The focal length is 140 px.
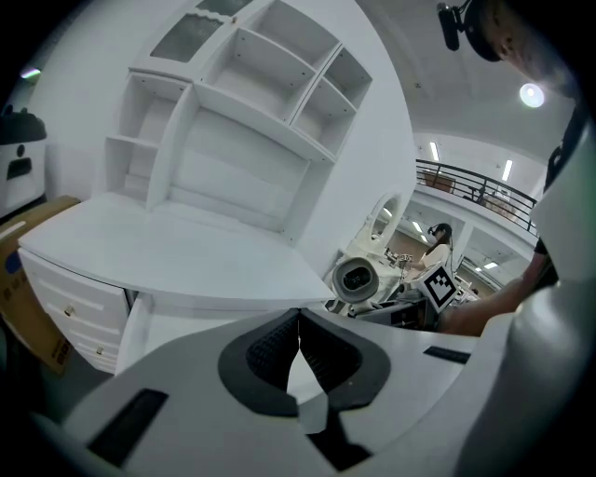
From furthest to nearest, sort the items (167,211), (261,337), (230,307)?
(167,211) → (230,307) → (261,337)

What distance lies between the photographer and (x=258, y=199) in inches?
31.11

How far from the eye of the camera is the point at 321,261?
1302mm

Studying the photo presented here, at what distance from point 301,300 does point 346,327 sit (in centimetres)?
36.4

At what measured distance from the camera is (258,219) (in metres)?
0.843

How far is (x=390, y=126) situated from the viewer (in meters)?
0.939

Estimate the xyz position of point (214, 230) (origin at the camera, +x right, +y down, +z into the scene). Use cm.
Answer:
(-34.1, -3.5, 54.0)

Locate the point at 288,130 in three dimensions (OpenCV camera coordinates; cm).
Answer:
(-3.4, -45.2, 50.2)

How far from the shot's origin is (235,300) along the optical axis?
0.297 m

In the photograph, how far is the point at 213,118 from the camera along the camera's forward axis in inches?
19.55

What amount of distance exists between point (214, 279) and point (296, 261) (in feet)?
1.277

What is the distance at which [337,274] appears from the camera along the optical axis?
0.201 m

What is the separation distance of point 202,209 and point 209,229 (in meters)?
0.236

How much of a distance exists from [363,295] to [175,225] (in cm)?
59.9

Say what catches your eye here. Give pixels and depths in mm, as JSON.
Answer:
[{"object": "shelf hutch", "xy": [252, 113], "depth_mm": 433}]

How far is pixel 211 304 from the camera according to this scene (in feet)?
1.137

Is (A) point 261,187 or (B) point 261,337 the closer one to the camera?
(B) point 261,337

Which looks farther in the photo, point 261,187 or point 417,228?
point 417,228
